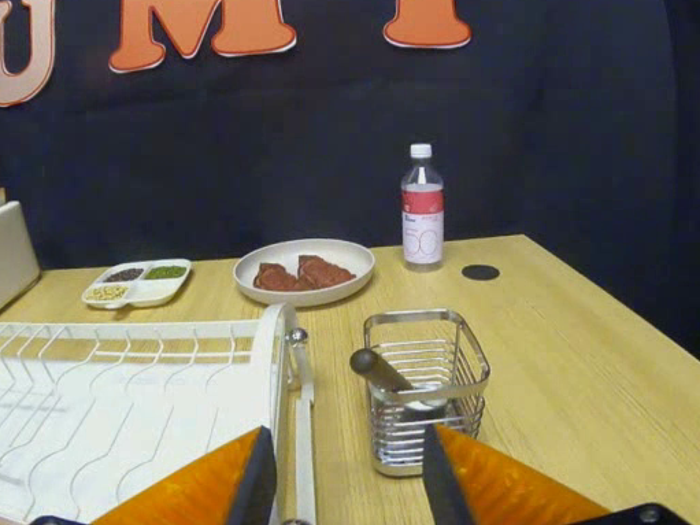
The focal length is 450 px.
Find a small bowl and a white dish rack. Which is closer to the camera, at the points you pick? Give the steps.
Small bowl: pixel (343, 254), depth ≈ 65.5 cm
White dish rack: pixel (32, 418), depth ≈ 29.5 cm
Compare the depths: 29.5 < 65.5
Closer to the camera: white dish rack
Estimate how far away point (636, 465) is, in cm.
22.7
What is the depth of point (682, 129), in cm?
66.7
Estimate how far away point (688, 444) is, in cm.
22.8
